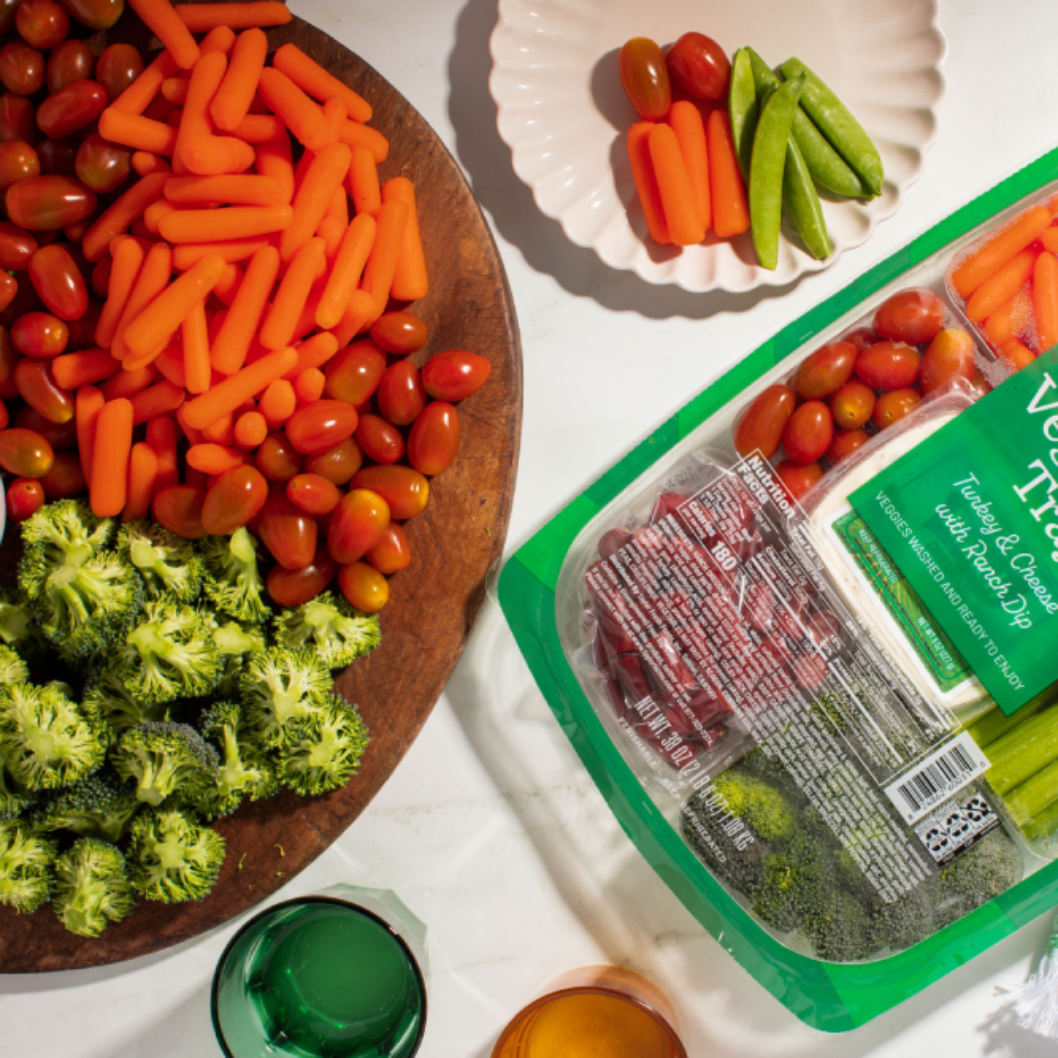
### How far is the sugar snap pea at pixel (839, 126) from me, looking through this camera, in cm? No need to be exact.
49 centimetres

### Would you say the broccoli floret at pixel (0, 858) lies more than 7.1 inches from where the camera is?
Yes

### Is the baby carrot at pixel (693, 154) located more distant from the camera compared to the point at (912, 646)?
Yes

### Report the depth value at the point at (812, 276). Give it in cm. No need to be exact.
52 centimetres

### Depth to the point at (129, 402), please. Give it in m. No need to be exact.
0.46 metres

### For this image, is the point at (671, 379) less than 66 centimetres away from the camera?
Yes

